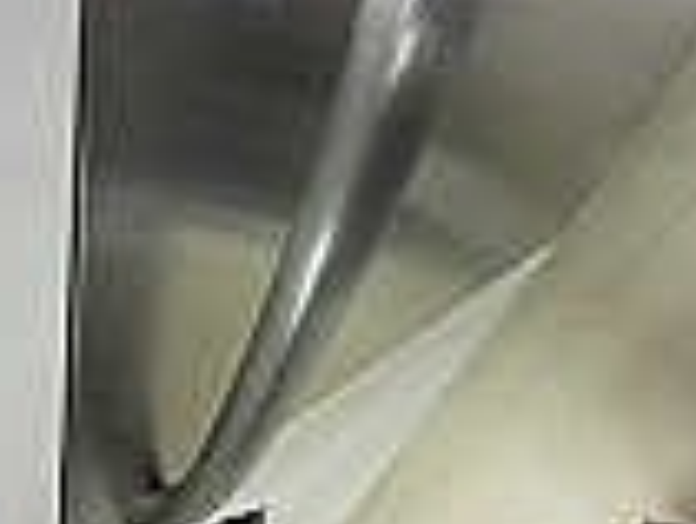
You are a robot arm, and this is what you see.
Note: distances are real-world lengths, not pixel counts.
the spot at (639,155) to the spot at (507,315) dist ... 36.2 cm.
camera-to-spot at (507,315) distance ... 106.7 cm.
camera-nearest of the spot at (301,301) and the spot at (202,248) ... The spot at (301,301).
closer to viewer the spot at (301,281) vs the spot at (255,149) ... The spot at (301,281).
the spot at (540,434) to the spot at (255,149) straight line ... 104.1 cm.
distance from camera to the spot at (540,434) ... 109.5 cm.
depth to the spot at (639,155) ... 83.1 cm.
